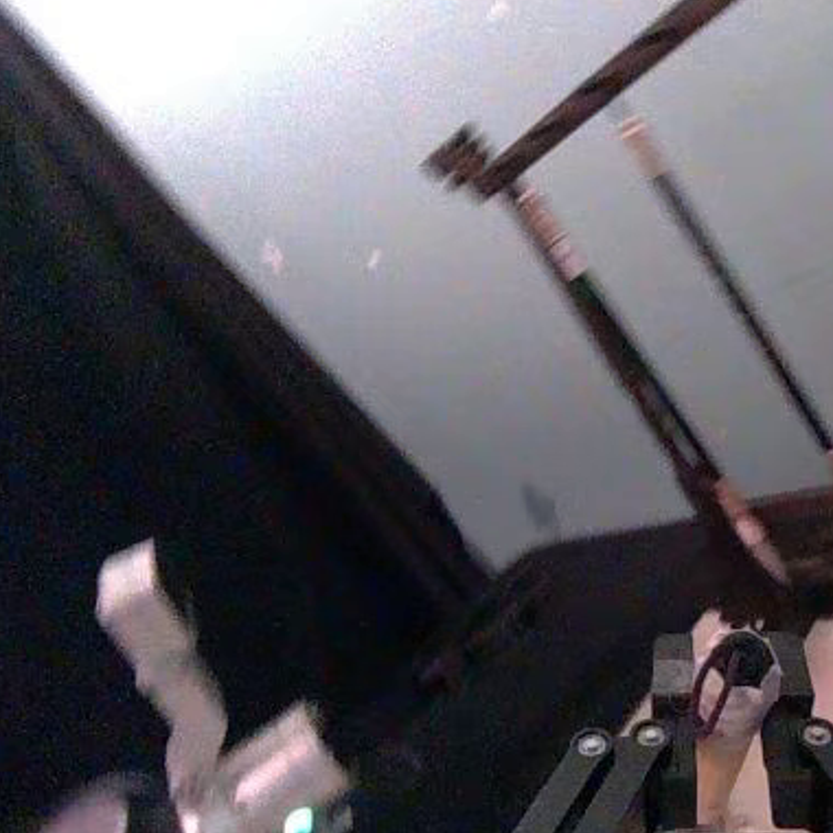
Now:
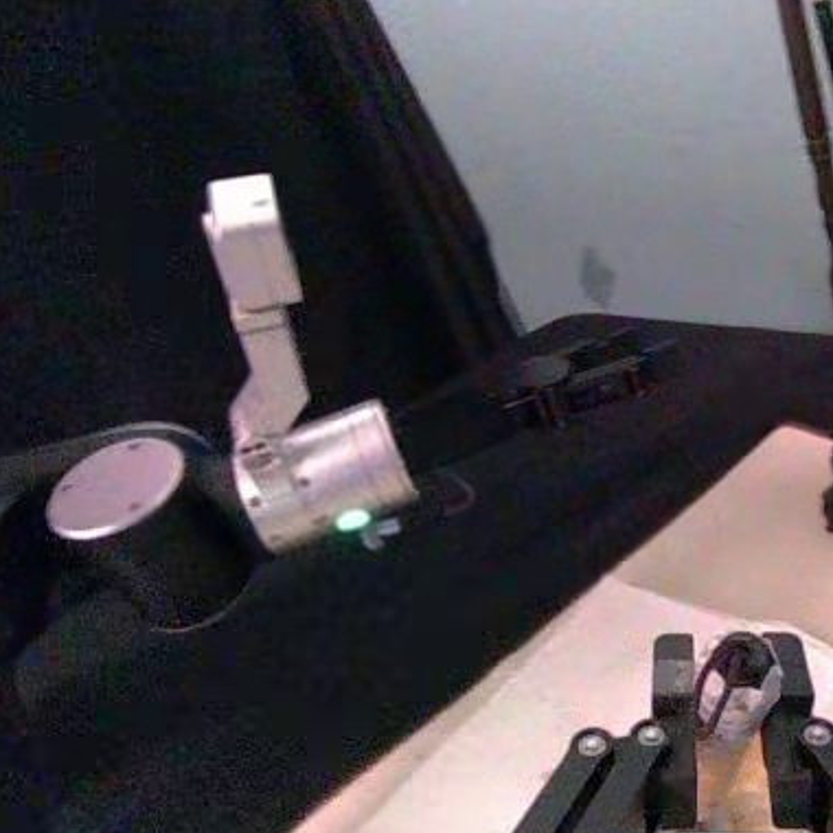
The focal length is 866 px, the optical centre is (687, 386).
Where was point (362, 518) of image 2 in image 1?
[306, 821]
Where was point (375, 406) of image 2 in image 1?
[297, 711]
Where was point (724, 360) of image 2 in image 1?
[658, 560]
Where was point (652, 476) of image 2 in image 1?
[600, 695]
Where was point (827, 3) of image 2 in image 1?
[584, 275]
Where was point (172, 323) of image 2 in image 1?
hidden
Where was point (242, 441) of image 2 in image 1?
[176, 784]
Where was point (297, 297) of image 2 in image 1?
[188, 644]
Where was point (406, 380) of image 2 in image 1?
[394, 652]
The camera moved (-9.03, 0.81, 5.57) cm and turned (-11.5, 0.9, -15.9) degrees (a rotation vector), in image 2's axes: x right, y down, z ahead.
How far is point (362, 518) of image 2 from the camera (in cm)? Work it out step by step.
In image 1: (306, 821)
Lens distortion: small
With the camera's turn undone = (306, 821) rotated by (11.5, -0.9, 15.9) degrees = (238, 513)
Parallax in x = 238 - 362 = -124 px
Pixels from centre = 238 - 687 = -449 px
Depth = (focal length * move right - pixels from centre * move ahead) / parallax = (866 * (-9.03) - (-449) * 5.57) / (-124) = (-7819.98 - (-2500.93)) / (-124) = -5319.05 / (-124) = 42.9 cm
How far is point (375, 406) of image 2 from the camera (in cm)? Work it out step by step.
In image 1: (297, 711)
Lens distortion: small
With the camera's turn undone = (297, 711) rotated by (11.5, -0.9, 15.9) degrees = (248, 413)
Parallax in x = 248 - 375 = -127 px
Pixels from centre = 248 - 687 = -439 px
Depth = (focal length * move right - pixels from centre * move ahead) / parallax = (866 * (-9.03) - (-439) * 5.57) / (-127) = (-7819.98 - (-2445.23)) / (-127) = -5374.75 / (-127) = 42.3 cm
